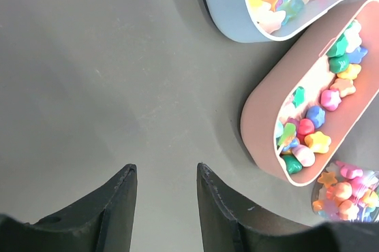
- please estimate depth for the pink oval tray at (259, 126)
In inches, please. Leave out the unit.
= 8.5
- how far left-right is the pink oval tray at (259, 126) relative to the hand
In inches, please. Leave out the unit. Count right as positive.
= 3.0
